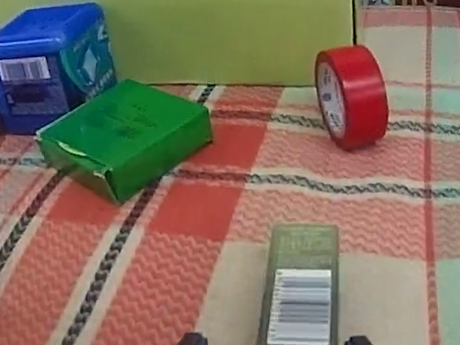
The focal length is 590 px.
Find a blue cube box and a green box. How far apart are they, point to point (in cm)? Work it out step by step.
Blue cube box: pixel (43, 65), depth ~ 27.5 cm
Green box: pixel (126, 136), depth ~ 25.8 cm
Difference in the image plane ~ 6.4 cm
Depth difference = 27.5 - 25.8 = 1.7 cm
Distance = sqrt(difference in the image plane**2 + depth difference**2) = sqrt(6.4**2 + 1.7**2) = 6.6 cm
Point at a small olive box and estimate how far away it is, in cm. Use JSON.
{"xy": [300, 310], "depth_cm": 16.9}
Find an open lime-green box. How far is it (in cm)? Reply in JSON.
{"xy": [154, 10], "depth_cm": 30.5}
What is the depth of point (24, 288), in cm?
21.2
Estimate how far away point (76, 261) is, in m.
0.22
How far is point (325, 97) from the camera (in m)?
0.28
